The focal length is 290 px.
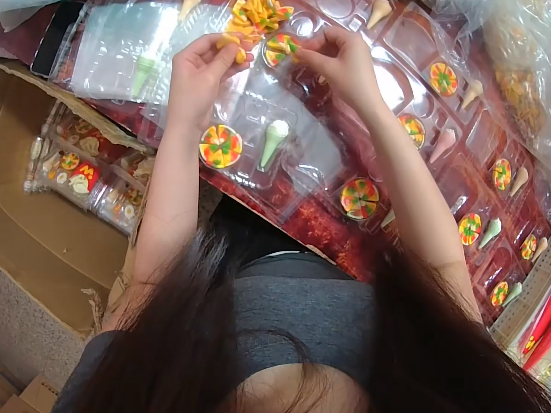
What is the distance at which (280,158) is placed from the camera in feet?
1.298

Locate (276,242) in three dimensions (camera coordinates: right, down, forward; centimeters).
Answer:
(0.2, 5.8, 45.2)

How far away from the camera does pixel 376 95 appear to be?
0.894 ft

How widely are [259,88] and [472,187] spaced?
39.1 centimetres

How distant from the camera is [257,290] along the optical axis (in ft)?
0.808

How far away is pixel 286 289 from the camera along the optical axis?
24.8 cm

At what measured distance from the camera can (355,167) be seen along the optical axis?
0.401 metres

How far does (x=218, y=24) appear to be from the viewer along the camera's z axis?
13.51 inches

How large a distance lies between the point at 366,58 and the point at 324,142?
0.473 ft

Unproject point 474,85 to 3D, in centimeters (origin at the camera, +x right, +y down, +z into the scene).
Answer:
(34.1, -20.2, 36.3)

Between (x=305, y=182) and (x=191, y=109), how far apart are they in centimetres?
18.9

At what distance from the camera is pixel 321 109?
385 millimetres

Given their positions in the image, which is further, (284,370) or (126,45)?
(126,45)

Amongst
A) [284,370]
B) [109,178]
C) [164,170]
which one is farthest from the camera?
[109,178]

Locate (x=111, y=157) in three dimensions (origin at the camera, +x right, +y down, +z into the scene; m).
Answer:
(-0.441, -0.138, 0.673)

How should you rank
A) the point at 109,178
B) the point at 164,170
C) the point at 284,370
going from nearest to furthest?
the point at 284,370, the point at 164,170, the point at 109,178

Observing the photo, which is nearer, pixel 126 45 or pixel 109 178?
pixel 126 45

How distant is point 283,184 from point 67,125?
2.138 ft

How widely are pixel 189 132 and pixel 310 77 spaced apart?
0.622 ft

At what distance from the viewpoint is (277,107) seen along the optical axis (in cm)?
38.3

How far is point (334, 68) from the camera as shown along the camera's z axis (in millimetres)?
274

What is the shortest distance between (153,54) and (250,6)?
0.156 m

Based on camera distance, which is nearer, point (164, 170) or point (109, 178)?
point (164, 170)
